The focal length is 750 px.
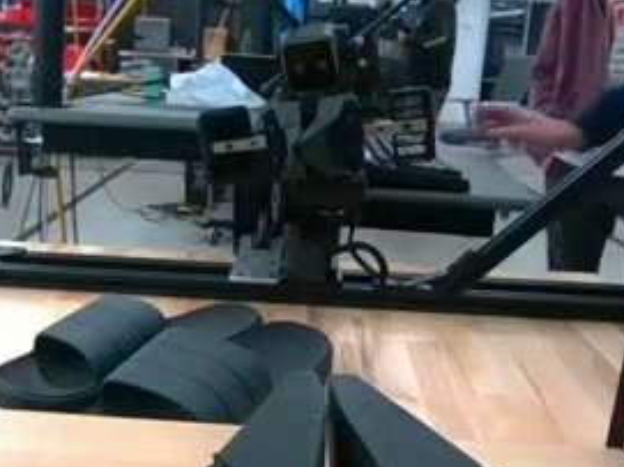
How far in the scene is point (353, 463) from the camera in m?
0.084

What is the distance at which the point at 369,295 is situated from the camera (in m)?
0.755

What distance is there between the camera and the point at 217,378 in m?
0.450

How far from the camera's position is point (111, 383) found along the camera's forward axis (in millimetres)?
446

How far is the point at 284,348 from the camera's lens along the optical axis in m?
0.572

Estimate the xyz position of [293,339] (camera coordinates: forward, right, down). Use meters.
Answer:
(0.589, -0.016, 0.084)

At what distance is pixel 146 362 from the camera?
462 millimetres

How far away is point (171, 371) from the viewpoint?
449 millimetres

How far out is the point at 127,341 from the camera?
21.48 inches

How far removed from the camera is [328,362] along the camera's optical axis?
0.570 m

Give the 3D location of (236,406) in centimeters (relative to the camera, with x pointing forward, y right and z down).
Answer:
(44.5, -4.7, 10.5)
